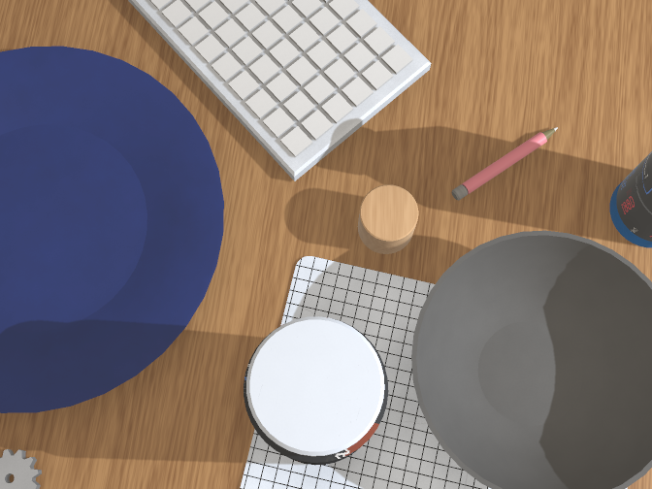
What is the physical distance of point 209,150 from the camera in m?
0.605

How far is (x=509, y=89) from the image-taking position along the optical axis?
2.086 feet

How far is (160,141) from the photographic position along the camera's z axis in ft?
2.013

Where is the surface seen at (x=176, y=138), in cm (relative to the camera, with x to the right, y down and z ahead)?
(-10.5, -7.5, 61.1)

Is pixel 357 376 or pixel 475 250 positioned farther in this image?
pixel 475 250

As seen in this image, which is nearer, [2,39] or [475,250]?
[475,250]

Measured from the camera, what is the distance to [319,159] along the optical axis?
617mm

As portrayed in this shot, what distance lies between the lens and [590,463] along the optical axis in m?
0.542

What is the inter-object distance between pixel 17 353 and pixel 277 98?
0.248 metres

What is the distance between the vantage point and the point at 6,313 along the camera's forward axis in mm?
590

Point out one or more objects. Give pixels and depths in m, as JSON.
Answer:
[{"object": "bowl", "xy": [549, 365], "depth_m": 0.579}, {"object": "gear", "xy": [12, 467], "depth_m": 0.560}, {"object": "cylinder", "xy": [387, 218], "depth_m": 0.573}, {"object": "jar", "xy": [315, 390], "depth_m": 0.461}]

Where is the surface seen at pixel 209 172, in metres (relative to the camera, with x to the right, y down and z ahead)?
(-0.081, -0.050, 0.602)

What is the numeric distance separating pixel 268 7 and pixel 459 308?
25.8cm

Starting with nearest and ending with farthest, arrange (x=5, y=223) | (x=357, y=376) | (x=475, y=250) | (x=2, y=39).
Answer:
1. (x=357, y=376)
2. (x=475, y=250)
3. (x=5, y=223)
4. (x=2, y=39)

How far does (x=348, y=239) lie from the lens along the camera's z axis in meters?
0.607

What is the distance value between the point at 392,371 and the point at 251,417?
0.446ft

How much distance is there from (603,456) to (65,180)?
403 mm

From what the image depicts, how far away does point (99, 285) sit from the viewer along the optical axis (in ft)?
1.951
